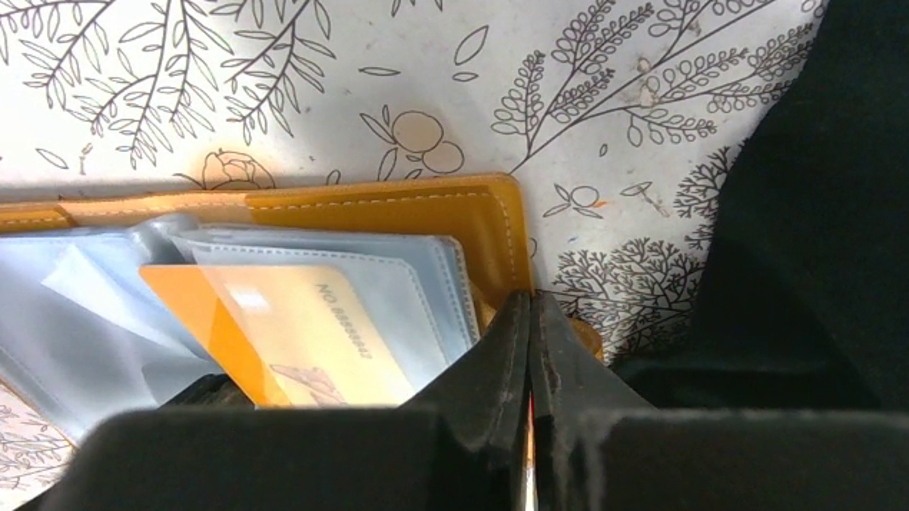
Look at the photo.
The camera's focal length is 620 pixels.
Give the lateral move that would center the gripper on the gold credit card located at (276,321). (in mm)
left 57
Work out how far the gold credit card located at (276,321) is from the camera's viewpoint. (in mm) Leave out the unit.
140
